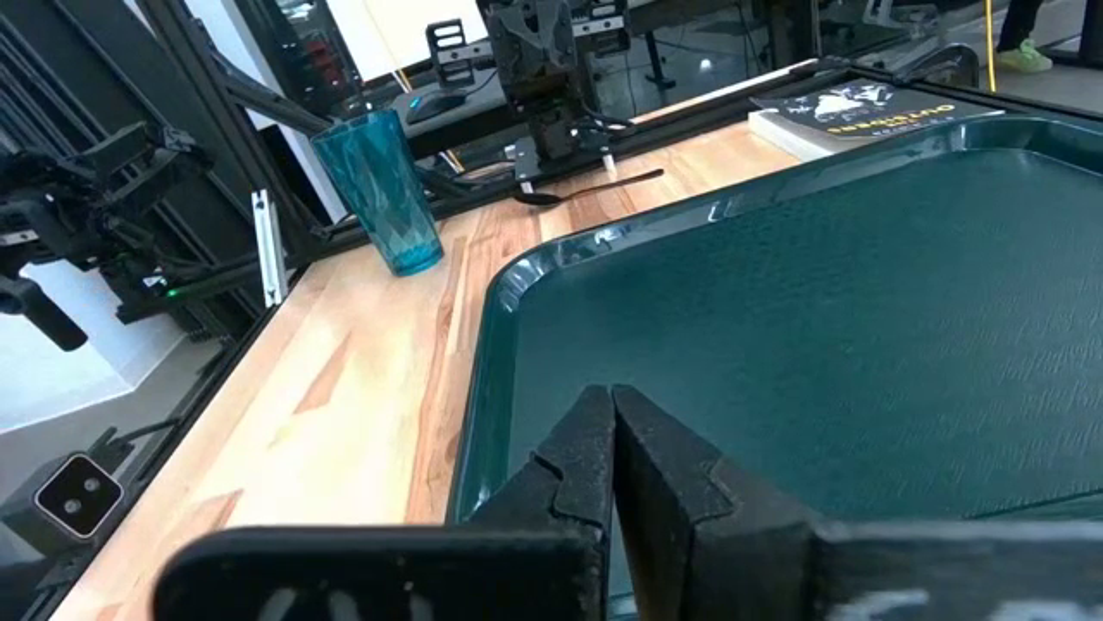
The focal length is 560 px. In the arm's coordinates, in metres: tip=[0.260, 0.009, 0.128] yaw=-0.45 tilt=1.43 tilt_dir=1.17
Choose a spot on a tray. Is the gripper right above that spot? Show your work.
Tray: pixel (845, 309)
Where the gripper would land: below the picture
Error right in the picture ≈ 0.124 m
Error up in the picture ≈ 0.207 m
Picture right, in the arm's axes = (cos(yaw), sin(yaw)) = (cos(-0.45), sin(-0.45)) = (0.900, -0.435)
Picture up, in the arm's axes = (-sin(yaw), cos(yaw)) = (0.435, 0.900)
Move = error right * picture right + error up * picture up = 0.124 * (0.900, -0.435) + 0.207 * (0.435, 0.900) = (0.202, 0.132) m
Goal = tip + move = (0.260, 0.009) + (0.202, 0.132) = (0.462, 0.141) m
Length of the move = sqrt(0.202^2 + 0.132^2) = 0.241 m
Lined up (within 0.02 m)? 0.241 >= 0.02, so no
